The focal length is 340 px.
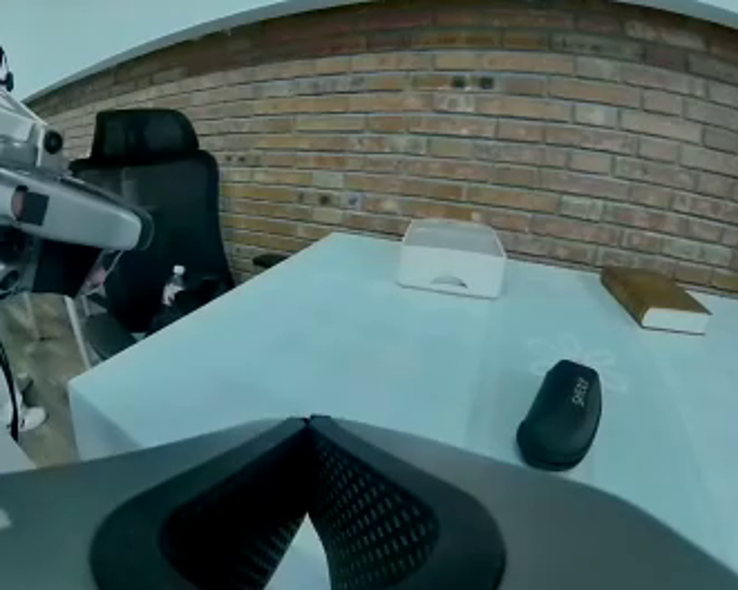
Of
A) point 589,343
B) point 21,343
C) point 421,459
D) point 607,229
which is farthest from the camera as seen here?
point 21,343

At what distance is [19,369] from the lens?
118.1 centimetres

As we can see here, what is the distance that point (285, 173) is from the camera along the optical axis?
104.0 centimetres

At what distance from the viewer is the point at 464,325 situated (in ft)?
1.83

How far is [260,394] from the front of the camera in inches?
14.70

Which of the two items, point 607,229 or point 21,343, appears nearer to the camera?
point 607,229

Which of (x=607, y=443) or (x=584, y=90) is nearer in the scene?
(x=607, y=443)

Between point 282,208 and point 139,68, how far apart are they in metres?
0.97

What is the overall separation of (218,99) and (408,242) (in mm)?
918

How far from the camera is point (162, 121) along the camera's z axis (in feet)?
2.75

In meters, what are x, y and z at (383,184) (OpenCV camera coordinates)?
(0.047, -0.320, 0.951)

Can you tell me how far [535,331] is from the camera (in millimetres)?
546

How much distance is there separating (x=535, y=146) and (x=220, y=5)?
1009 mm

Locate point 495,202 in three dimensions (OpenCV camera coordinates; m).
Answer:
(0.343, -0.242, 0.874)

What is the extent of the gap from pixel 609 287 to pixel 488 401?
20.24 inches

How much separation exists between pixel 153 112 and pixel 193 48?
1.276 ft

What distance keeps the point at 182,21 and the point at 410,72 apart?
79.7 centimetres

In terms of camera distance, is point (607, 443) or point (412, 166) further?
point (412, 166)

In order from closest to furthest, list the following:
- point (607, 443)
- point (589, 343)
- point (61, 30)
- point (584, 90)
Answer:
point (607, 443)
point (589, 343)
point (584, 90)
point (61, 30)

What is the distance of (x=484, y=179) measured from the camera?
85.9 cm

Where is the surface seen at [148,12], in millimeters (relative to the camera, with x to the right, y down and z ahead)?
(-781, -1035, 822)

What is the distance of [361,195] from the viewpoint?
0.99 meters

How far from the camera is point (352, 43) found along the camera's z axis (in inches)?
31.93
